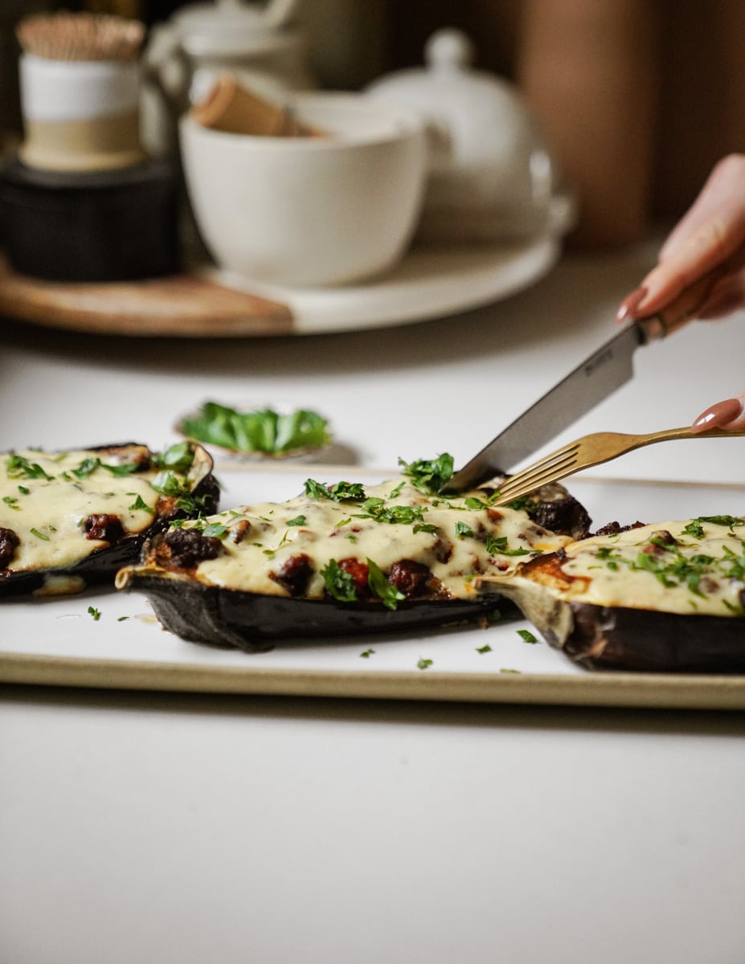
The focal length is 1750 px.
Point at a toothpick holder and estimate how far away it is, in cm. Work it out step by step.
Position in the image: (79, 114)
Opposite edges: (20, 93), (138, 134)
Size in the image = sqrt((138 - 20)^2 + (134 - 93)^2) = 125 px
Actual size: about 6.1 cm
Distance = focal length * actual size / size in the image = 1750 * 6.1 / 125 = 85.4 cm
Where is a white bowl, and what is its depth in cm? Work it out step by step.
Position in the image: (309, 192)
Opposite edges: (193, 209), (424, 174)
Size in the image = sqrt((424 - 193)^2 + (209 - 174)^2) = 234 px
Actual size: about 11.2 cm
Distance = focal length * actual size / size in the image = 1750 * 11.2 / 234 = 83.8 cm
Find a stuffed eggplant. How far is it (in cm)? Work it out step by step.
Position in the image: (344, 559)
Opposite edges: (120, 586), (587, 524)
Size in the image = sqrt((587 - 120)^2 + (586 - 524)^2) = 471 px
Actual size: about 15.9 cm
Distance = focal length * actual size / size in the image = 1750 * 15.9 / 471 = 59.1 cm
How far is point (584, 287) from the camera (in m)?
0.988
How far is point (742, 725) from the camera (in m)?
0.569
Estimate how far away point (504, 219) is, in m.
0.928
